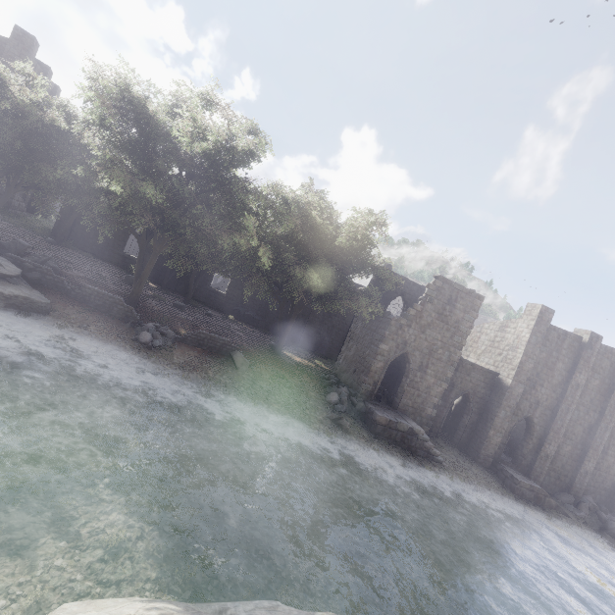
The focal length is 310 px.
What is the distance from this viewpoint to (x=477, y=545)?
542 inches

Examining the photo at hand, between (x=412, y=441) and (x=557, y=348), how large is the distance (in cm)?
1453

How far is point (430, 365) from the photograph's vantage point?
21.8 meters

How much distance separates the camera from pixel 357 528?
11056 millimetres

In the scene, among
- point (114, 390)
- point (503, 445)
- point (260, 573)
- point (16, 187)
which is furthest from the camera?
point (503, 445)

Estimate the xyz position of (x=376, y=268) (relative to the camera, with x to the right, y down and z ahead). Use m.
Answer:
(4.65, -2.67, 21.22)

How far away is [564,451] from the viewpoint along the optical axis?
986 inches

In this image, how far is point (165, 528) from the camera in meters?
7.73

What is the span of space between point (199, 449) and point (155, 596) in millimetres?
4723

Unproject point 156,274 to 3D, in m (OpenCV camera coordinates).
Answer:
(-14.37, -3.19, 29.90)

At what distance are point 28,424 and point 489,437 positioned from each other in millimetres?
26470

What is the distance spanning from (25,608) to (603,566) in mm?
27610

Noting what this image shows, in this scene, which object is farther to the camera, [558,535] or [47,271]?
[558,535]

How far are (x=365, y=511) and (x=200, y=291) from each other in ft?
80.9

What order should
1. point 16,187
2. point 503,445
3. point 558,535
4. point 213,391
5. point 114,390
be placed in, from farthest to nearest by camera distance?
point 503,445, point 558,535, point 16,187, point 213,391, point 114,390

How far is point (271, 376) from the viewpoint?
18.5m

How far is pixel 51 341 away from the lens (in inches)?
472

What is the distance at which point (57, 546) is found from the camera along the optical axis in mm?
6304

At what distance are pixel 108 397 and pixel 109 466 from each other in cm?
307

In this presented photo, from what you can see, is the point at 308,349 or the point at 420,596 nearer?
the point at 420,596

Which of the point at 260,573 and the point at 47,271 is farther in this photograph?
the point at 47,271

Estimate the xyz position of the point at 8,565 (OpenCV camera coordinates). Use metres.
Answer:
(-5.34, 4.60, 5.67)

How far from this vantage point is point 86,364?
1196 centimetres
